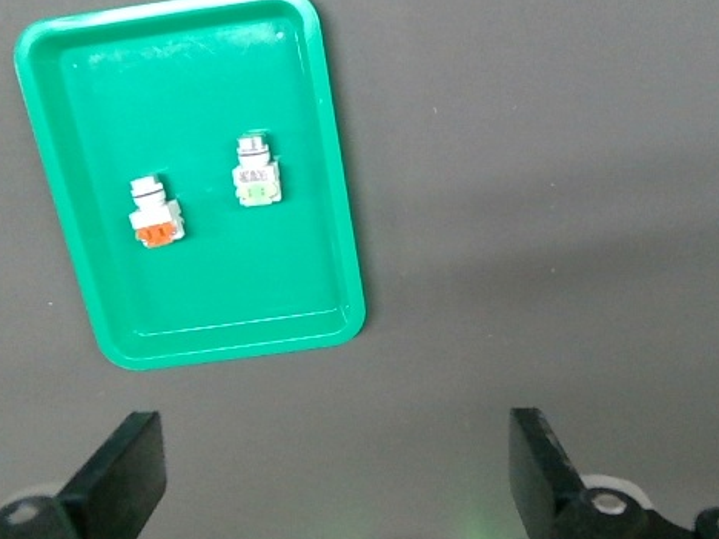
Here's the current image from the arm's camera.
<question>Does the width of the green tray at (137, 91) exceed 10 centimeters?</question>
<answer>Yes.</answer>
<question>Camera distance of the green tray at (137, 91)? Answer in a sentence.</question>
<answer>The distance between the camera and the green tray at (137, 91) comes out to 53.9 centimeters.</answer>
